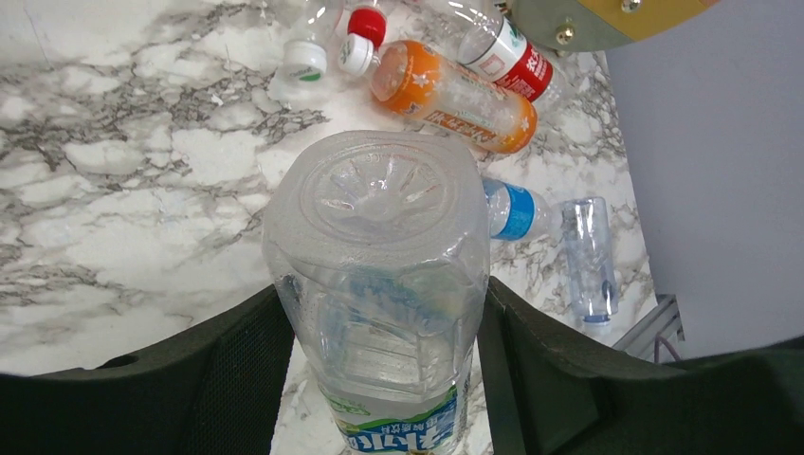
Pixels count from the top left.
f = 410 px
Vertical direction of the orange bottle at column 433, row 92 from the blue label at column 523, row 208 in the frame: up
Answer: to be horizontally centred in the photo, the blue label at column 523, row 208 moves left.
